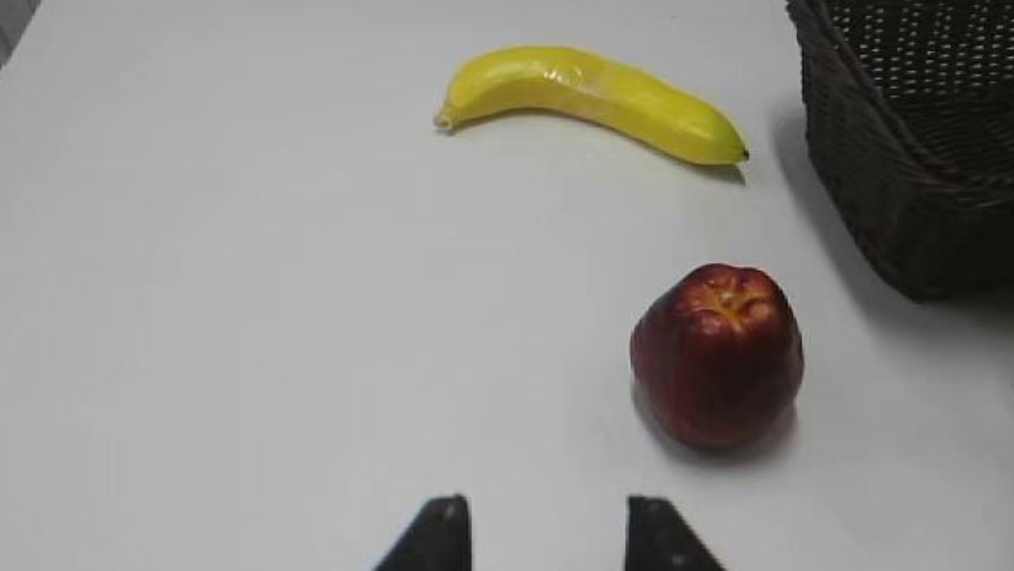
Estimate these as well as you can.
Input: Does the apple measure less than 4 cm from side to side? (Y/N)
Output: N
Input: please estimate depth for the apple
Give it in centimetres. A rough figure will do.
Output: Roughly 33 cm
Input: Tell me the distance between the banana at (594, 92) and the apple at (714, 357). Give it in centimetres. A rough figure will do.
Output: Roughly 23 cm
